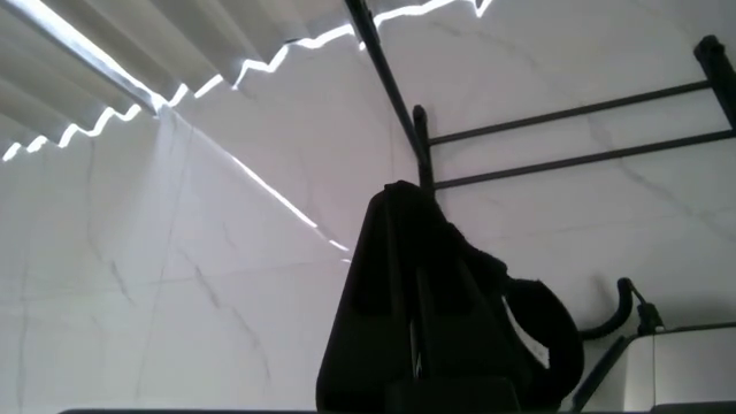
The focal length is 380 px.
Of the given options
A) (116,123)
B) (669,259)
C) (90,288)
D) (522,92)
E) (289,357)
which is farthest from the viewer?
(116,123)

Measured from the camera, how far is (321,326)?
949 mm

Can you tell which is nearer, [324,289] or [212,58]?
[324,289]

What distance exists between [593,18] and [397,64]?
583 mm

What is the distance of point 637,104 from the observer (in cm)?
92.9

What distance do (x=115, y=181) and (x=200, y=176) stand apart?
42.1 centimetres

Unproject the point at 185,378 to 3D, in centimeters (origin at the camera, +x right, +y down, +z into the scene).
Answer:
(-48.7, 45.5, 99.3)

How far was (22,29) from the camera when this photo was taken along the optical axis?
3.908ft

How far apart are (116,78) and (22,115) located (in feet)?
1.776

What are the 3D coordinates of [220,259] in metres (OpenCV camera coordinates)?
(-0.452, 0.154, 1.146)

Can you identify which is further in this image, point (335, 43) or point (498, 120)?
point (335, 43)

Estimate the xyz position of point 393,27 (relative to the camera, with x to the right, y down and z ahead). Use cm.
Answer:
(9.4, -64.2, 130.4)

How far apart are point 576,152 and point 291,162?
32.38 inches

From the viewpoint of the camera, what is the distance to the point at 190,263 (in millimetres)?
1173

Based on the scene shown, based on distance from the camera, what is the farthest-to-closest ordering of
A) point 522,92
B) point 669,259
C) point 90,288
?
1. point 90,288
2. point 522,92
3. point 669,259

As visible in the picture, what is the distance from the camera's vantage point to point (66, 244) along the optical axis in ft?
4.582

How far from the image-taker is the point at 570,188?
906 mm

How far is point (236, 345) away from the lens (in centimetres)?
99.5

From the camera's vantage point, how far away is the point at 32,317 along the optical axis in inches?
49.80

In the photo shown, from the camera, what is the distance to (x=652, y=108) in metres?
0.914

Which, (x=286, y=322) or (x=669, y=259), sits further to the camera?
(x=286, y=322)

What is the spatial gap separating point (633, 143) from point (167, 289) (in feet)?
4.446

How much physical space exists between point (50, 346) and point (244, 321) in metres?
0.703
